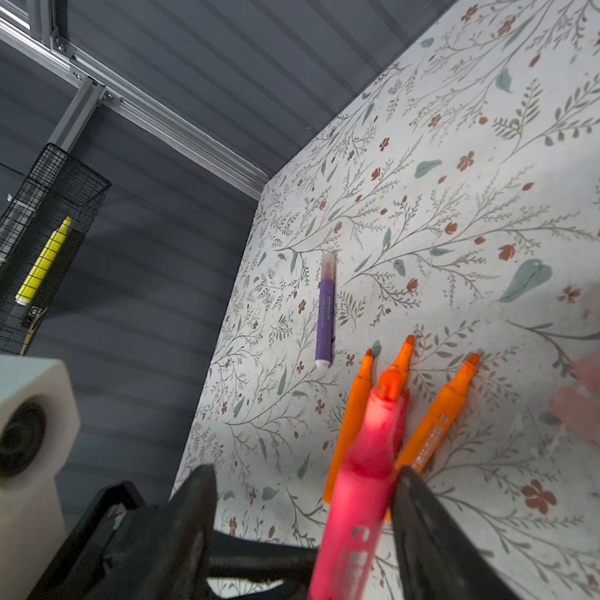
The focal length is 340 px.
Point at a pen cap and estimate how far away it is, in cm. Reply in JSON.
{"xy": [326, 255], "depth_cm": 40.9}
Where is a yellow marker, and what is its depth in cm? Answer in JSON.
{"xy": [59, 234], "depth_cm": 45.4}
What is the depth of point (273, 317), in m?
0.50
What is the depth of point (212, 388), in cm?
59.2
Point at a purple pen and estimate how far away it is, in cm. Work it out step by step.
Position in the image: (326, 296)
Endpoints: (322, 367), (330, 252)
Size in pixels = √((330 − 322)² + (367 − 252)²) = 115 px
True size ≈ 13.4 cm
Distance from the camera = focal length × true size ÷ size in pixels = 340 × 13.4 ÷ 115 = 39.6 cm
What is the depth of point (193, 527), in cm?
7.5
